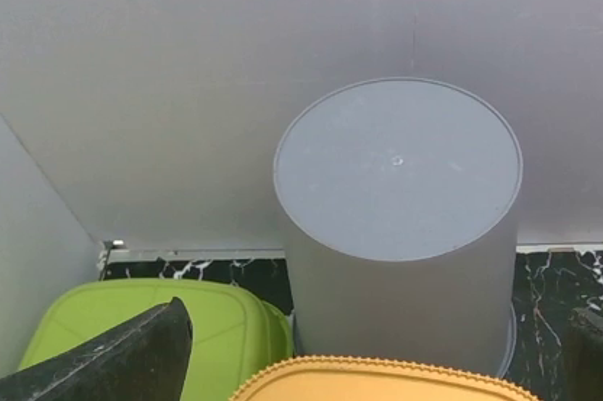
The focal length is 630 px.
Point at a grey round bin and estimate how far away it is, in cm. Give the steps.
Location: (399, 154)
Edges: (283, 219), (515, 229)
Span in the image = √((515 - 283)² + (229 - 219)²) = 232 px
True span ≈ 17.2 cm
Depth = focal length × true span / span in the image = 630 × 17.2 / 232 = 46.7 cm
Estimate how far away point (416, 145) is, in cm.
49.6
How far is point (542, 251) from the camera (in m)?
0.76
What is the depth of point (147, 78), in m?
0.60
